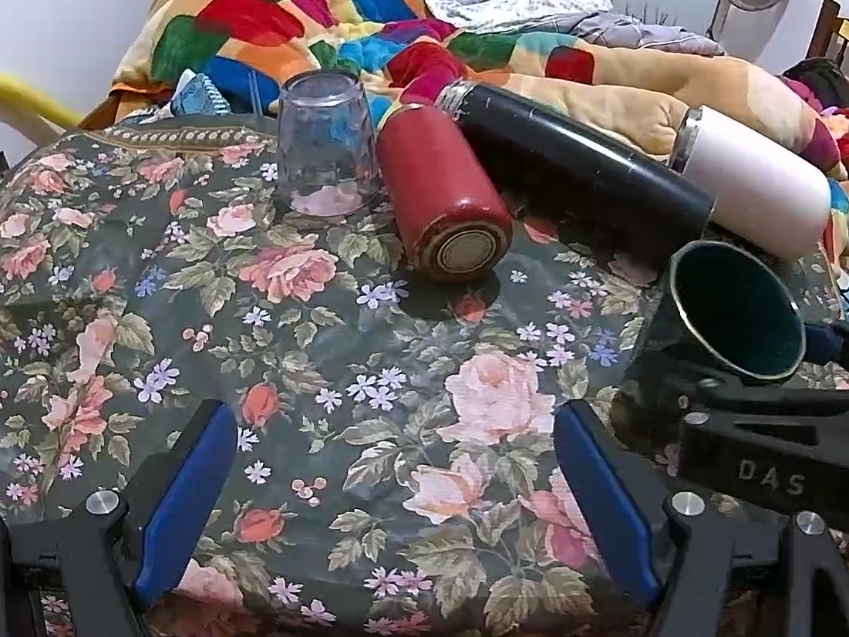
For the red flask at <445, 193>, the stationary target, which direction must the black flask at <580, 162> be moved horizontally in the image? left
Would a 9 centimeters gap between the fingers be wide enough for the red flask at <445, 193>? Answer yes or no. Yes.
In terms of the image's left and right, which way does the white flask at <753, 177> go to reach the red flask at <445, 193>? left
